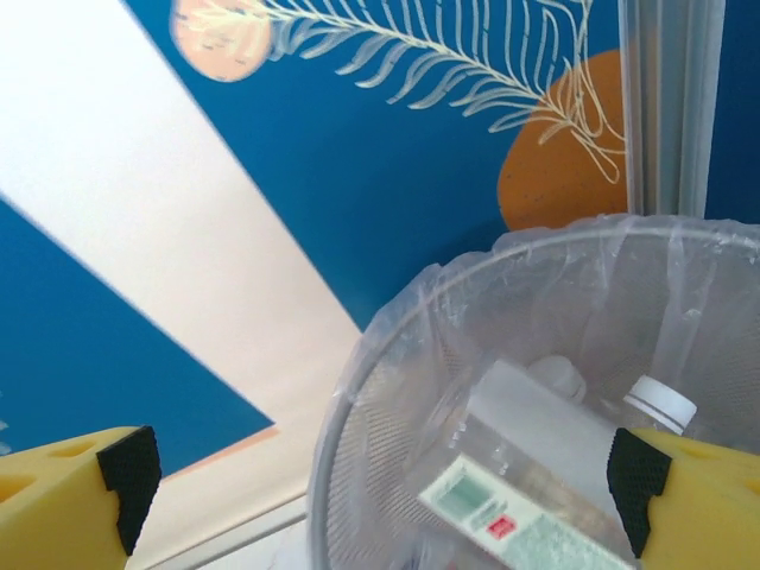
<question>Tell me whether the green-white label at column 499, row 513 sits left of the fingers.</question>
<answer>no</answer>
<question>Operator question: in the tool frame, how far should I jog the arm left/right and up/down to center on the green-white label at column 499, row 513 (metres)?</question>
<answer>right: 0.042 m, down: 0.077 m</answer>
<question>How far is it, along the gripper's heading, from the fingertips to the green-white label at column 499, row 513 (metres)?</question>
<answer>0.045 m</answer>
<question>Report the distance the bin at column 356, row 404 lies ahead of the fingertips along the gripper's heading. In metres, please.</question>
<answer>0.125 m</answer>
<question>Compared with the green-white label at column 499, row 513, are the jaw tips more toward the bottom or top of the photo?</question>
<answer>top</answer>
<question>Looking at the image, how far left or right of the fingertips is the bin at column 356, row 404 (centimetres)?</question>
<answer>left: 1.4 cm</answer>
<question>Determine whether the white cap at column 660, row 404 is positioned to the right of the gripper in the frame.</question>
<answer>yes</answer>
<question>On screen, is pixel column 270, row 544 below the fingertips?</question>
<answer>yes</answer>
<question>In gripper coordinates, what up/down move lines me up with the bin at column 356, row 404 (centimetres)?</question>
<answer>down: 9.7 cm</answer>
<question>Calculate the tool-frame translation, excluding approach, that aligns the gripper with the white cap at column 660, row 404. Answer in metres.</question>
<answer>right: 0.151 m, down: 0.098 m</answer>
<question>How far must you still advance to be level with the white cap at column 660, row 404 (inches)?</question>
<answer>5.0 in</answer>
